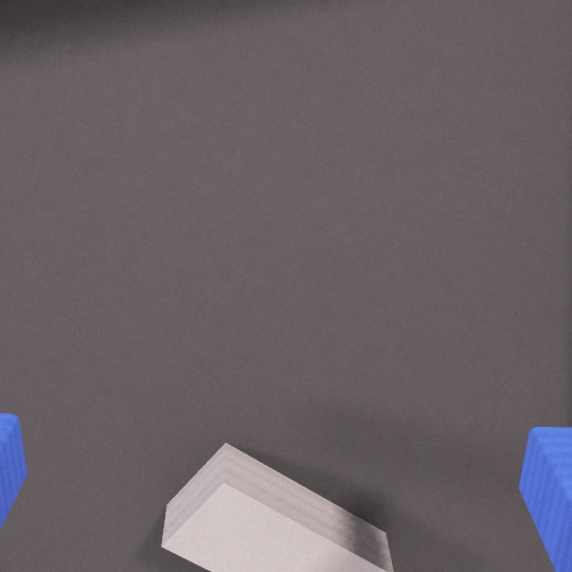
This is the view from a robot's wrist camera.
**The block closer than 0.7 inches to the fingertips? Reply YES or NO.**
NO

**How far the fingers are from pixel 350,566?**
about 2.4 inches

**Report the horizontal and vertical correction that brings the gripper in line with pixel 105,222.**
1.4 inches to the left, 1.3 inches up

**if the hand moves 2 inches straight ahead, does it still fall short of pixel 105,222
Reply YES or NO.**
NO

